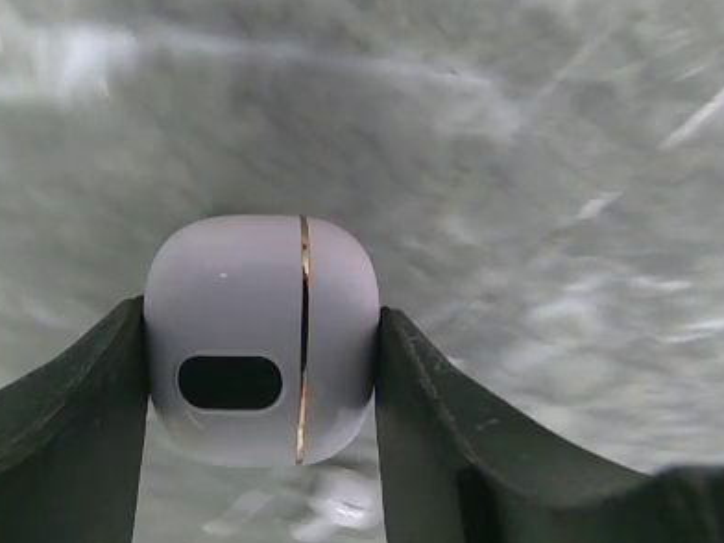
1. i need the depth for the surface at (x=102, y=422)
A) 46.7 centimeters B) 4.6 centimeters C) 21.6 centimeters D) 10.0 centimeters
D)
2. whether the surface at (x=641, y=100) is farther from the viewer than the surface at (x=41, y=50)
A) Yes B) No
A)
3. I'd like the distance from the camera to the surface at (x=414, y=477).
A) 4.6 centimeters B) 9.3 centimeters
B)
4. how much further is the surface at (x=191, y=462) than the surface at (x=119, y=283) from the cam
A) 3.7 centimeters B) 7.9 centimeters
A)
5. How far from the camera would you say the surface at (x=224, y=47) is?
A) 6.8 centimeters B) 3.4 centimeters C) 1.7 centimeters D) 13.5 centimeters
D)
